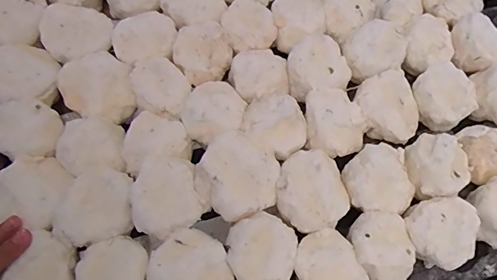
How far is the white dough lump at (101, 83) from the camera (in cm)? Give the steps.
Edges: (58, 87), (131, 87)
Real size ≈ 8.2 cm
Size in the image = 131 − 58 = 73 px
Focal length ≈ 410 px
Depth = focal length × real size ÷ size in the image = 410 × 8.2 ÷ 73 = 46.1 cm
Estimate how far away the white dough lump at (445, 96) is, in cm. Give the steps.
Edges: (419, 121), (469, 79)
Real size ≈ 7.9 cm
Size in the image = √((469 − 419)² + (121 − 79)²) = 65 px
Depth = focal length × real size ÷ size in the image = 410 × 7.9 ÷ 65 = 49.8 cm
